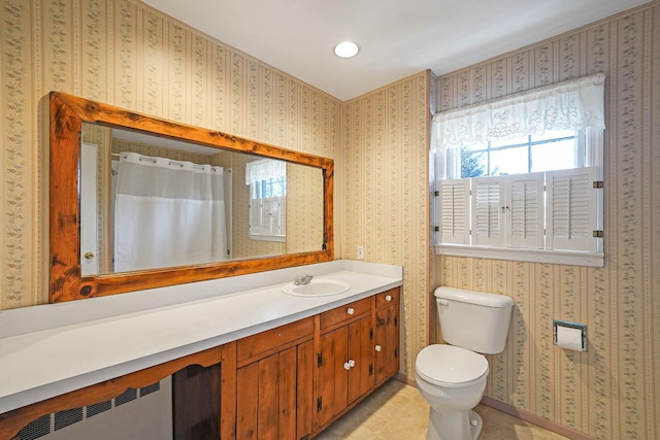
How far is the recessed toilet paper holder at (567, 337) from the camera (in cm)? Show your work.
Opposite edges: (553, 335), (586, 335)
Actual size: about 19.4 cm
Size in pixels = 586 - 553 = 33 px
Focal length: about 290 px
Distance = focal length * actual size / size in pixels = 290 * 19.4 / 33 = 170.5 cm
